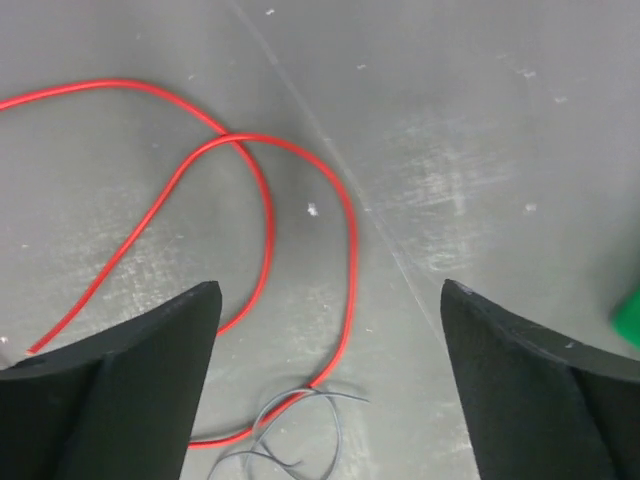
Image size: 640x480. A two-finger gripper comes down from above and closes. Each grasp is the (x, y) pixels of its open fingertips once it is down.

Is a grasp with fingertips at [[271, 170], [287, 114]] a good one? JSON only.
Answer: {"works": true}

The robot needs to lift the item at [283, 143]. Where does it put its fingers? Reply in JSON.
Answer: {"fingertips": [[273, 171], [288, 115]]}

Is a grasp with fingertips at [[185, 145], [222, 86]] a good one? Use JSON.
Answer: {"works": true}

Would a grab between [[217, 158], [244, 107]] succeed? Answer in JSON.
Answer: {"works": false, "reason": "misses"}

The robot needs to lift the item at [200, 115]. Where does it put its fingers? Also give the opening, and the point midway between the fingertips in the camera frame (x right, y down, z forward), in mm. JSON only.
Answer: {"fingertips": [[175, 132], [203, 81]], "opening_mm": 26, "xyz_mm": [-60, -59, 173]}

